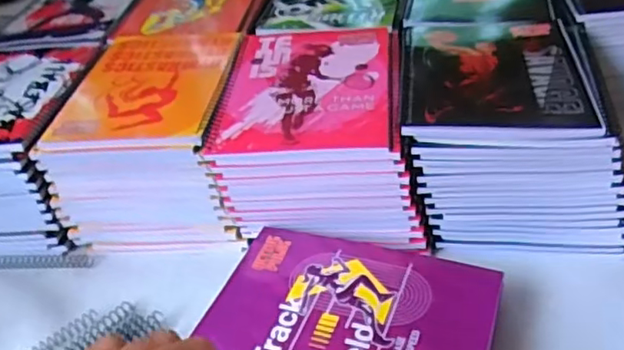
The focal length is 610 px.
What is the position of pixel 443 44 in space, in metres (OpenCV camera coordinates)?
(0.124, -0.124, 0.582)

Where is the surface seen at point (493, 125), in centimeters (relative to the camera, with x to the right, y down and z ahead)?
(13.9, -3.8, 46.8)

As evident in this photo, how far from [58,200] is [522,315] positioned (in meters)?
0.40

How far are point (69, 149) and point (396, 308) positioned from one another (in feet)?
1.01

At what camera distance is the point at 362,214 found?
0.51 m

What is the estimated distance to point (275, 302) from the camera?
1.479 ft

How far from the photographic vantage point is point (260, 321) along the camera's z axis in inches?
17.18

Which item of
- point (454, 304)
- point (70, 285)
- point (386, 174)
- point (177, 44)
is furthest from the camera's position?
point (177, 44)

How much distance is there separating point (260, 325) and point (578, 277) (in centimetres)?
25.3

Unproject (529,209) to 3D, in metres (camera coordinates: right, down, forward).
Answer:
(0.175, 0.028, 0.493)

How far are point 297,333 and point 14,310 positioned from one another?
0.900 ft

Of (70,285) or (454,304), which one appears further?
(70,285)

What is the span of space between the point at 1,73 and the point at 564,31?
56.5cm

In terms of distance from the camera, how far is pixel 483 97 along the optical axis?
1.627ft

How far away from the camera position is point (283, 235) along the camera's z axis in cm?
50.5

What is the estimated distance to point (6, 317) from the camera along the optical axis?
53.2cm

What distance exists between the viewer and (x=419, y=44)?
0.59m

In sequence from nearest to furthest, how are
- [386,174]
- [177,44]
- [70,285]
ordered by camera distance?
[386,174] → [70,285] → [177,44]

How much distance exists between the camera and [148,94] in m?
0.57

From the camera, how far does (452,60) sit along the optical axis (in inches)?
21.76

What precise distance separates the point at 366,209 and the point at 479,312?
0.427 ft

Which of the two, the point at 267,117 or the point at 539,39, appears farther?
the point at 539,39

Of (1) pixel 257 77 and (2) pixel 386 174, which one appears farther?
(1) pixel 257 77
